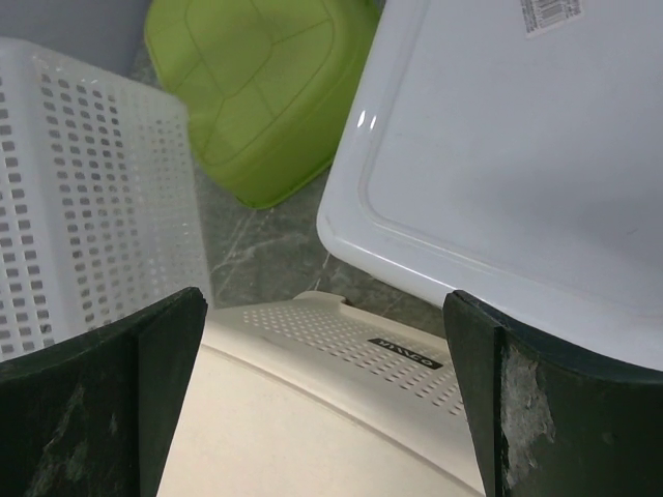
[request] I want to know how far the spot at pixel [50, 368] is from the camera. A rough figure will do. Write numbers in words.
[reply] seven centimetres
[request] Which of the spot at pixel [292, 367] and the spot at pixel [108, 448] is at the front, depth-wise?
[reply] the spot at pixel [108, 448]
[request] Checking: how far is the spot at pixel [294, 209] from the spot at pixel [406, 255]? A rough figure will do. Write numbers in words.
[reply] twenty-five centimetres
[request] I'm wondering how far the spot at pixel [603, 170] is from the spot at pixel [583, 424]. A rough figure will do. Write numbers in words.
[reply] eighteen centimetres
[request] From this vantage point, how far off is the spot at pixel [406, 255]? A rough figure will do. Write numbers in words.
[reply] twenty-six centimetres
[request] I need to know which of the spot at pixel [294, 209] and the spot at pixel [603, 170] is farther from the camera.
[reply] the spot at pixel [294, 209]
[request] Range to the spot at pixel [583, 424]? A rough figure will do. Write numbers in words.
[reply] seven centimetres
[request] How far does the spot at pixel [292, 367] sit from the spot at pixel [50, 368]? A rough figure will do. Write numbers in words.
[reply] nineteen centimetres
